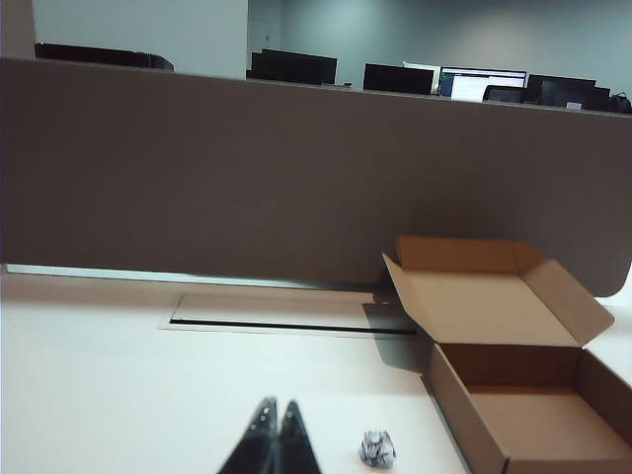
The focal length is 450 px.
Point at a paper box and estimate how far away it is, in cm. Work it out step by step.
Position in the image: (529, 404)
Edge pixels: (428, 384), (612, 321)
Size in pixels = sqrt((612 - 428)^2 + (384 - 321)^2) = 194 px
Real size ≈ 26.3 cm
Depth = focal length * real size / size in pixels = 450 * 26.3 / 194 = 61.0 cm
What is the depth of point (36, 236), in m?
0.736
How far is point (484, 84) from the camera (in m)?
3.553
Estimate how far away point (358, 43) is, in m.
5.271
